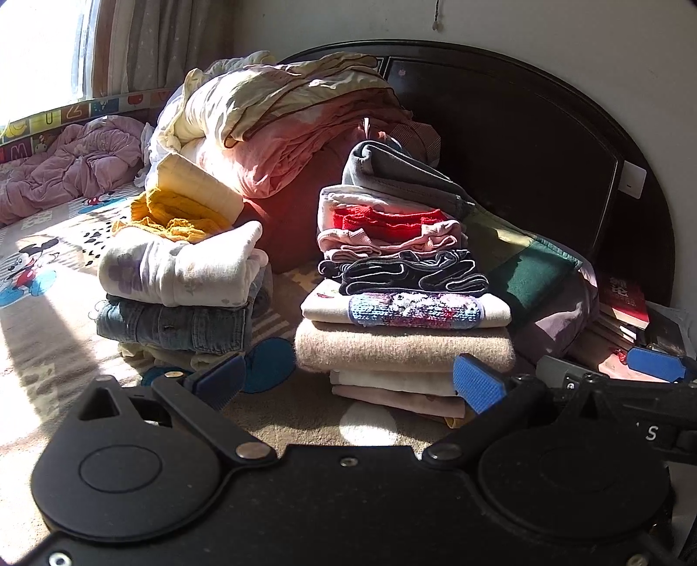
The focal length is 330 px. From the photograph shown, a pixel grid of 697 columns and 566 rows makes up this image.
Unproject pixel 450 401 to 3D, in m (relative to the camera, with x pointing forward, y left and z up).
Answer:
(0.349, -0.116, -0.141)

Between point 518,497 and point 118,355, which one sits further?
point 118,355

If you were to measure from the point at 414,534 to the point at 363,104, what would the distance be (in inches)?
30.78

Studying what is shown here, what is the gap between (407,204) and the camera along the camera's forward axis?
48.6 cm

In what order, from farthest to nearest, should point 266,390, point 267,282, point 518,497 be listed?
point 267,282
point 266,390
point 518,497

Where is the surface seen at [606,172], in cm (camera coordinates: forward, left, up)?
(55.2, -59.7, 25.1)

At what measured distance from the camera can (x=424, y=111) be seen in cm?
82.7

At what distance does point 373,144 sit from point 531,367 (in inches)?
17.03

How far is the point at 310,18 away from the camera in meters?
1.050

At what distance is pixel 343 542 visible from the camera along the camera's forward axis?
0.124 feet

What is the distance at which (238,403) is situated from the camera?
349mm

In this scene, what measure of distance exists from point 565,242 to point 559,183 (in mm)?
143

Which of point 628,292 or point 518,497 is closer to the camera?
point 518,497

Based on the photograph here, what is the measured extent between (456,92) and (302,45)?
800mm

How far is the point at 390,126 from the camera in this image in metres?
0.658

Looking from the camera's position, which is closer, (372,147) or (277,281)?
(372,147)

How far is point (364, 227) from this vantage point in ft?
1.469

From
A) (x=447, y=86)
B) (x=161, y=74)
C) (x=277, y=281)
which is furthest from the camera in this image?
(x=161, y=74)

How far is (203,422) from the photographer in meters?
0.067

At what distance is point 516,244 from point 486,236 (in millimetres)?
62

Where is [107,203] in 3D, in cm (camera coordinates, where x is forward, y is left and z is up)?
(88.5, 85.2, 27.1)

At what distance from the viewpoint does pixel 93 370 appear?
1.112 ft

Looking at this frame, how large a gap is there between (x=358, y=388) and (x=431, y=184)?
13.51 inches
